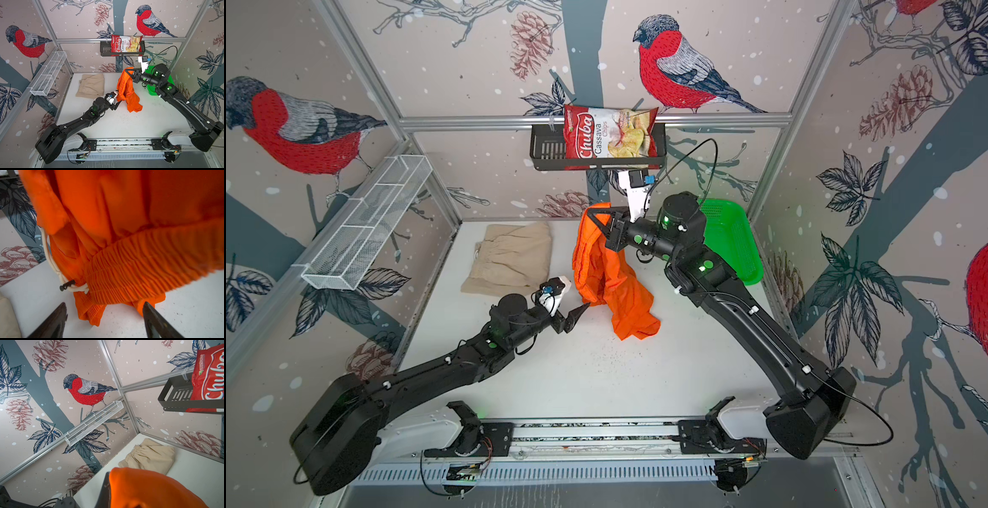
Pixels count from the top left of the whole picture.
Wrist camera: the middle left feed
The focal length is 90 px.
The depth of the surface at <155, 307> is 283 millimetres.
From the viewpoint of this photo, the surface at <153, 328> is 82 millimetres away.
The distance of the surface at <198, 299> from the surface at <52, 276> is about 506 millimetres.
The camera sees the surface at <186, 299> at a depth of 295 millimetres.
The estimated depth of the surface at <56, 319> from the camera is 72 millimetres.
